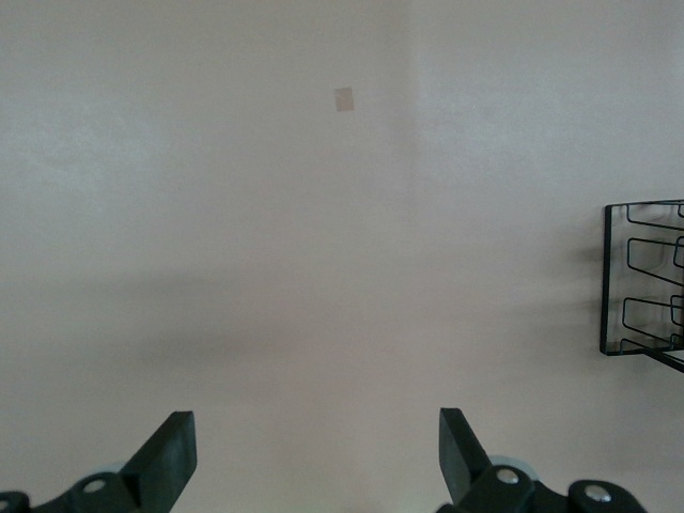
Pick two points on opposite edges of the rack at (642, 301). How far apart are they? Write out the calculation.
True span: about 22.7 cm
Opposite edges: (641, 202), (641, 353)
Span in the image = 353 - 202 = 151 px
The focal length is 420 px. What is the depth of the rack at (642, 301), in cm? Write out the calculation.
Depth = focal length * true span / span in the image = 420 * 22.7 / 151 = 63.1 cm
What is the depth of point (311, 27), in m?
0.538
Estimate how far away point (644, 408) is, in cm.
64.4
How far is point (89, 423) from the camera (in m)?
0.612
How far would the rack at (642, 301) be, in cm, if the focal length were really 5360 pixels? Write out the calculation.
Depth = focal length * true span / span in the image = 5360 * 22.7 / 151 = 805.8 cm
